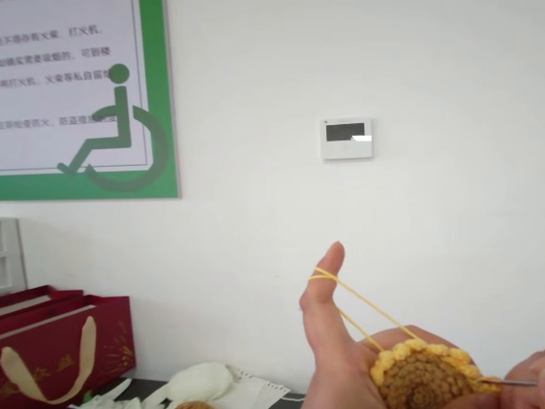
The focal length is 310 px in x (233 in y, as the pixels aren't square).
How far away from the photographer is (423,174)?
453 millimetres

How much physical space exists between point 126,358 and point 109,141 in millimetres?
577

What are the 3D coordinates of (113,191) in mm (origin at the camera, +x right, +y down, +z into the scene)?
(-293, -28, 697)

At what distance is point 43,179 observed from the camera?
2.484ft

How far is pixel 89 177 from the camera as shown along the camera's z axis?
0.705 m

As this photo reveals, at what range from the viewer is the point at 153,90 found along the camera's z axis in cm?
62.6

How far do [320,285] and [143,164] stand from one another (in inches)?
22.20

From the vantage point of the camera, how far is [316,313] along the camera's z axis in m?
0.156

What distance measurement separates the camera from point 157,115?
62.8cm

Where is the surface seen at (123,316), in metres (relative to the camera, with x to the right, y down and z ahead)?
(-0.288, 0.307, 0.700)

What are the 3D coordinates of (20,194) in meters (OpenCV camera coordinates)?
(-0.503, -0.021, 0.796)

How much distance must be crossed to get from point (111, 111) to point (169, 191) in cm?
21.5

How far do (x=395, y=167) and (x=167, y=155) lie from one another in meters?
0.413

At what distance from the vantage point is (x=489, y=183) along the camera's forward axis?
1.361 ft

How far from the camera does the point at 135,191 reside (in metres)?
0.673

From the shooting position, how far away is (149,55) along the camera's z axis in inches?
24.28

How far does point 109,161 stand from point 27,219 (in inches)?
11.15
